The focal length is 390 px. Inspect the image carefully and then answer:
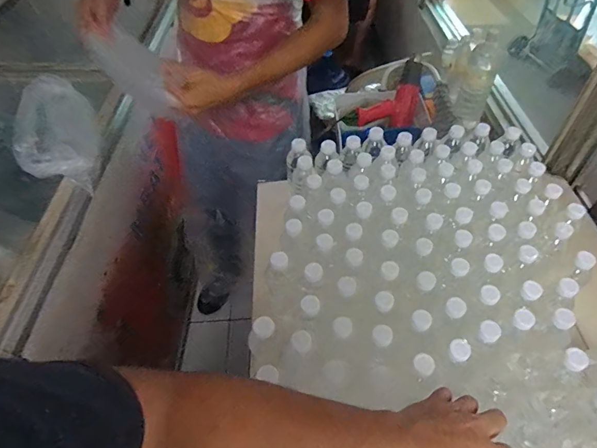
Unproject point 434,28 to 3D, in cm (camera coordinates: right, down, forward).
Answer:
(63.4, -90.9, 181.9)

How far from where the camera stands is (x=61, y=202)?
802mm

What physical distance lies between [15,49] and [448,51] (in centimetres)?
143.1

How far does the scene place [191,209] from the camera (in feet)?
4.31

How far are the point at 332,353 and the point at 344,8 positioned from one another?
63.8 cm

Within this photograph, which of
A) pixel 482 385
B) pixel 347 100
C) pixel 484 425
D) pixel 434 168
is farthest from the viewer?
pixel 347 100

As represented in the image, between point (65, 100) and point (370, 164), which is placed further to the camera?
point (65, 100)

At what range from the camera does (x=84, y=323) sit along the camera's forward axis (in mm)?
826

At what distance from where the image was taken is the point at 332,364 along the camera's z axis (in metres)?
0.50

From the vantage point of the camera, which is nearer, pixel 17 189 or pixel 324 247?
pixel 324 247

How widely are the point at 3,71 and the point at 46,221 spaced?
0.67 m

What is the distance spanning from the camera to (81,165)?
852mm

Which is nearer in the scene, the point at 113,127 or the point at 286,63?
the point at 286,63

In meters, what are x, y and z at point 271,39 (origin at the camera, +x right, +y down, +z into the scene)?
(-0.056, -0.387, 0.836)

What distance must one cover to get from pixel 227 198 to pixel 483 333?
97.0 cm

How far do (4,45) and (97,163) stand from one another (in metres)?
0.80

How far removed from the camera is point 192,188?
1247 millimetres

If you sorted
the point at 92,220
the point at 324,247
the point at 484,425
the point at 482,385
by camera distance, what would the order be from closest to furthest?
1. the point at 484,425
2. the point at 482,385
3. the point at 324,247
4. the point at 92,220

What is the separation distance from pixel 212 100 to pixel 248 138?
213 mm

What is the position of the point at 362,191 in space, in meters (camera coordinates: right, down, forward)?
(0.120, -0.060, 0.721)

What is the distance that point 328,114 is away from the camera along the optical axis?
1.75m

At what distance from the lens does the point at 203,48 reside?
841 mm

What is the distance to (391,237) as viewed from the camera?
24.62 inches
